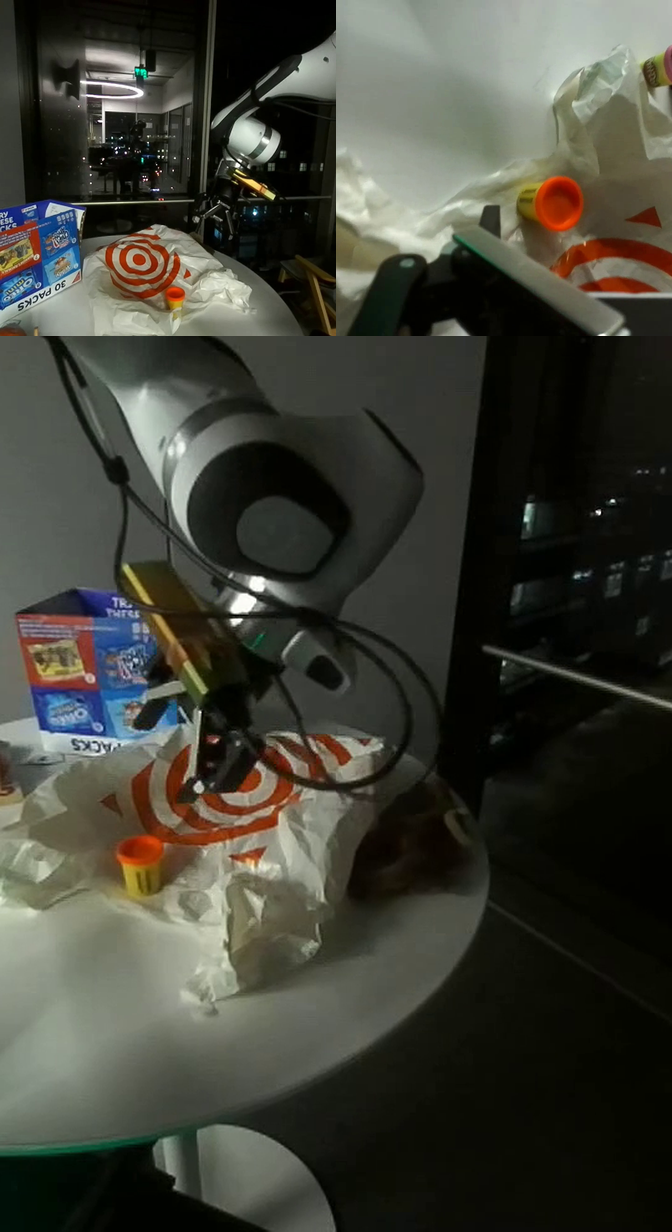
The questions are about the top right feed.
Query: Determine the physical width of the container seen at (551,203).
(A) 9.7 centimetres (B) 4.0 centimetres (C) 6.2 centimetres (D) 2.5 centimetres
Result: (C)
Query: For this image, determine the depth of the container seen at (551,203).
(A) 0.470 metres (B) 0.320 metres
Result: (B)
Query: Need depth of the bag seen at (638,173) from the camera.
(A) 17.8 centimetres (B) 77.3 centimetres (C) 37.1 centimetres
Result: (C)
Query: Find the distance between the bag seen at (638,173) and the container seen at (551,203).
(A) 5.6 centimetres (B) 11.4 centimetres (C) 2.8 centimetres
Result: (B)
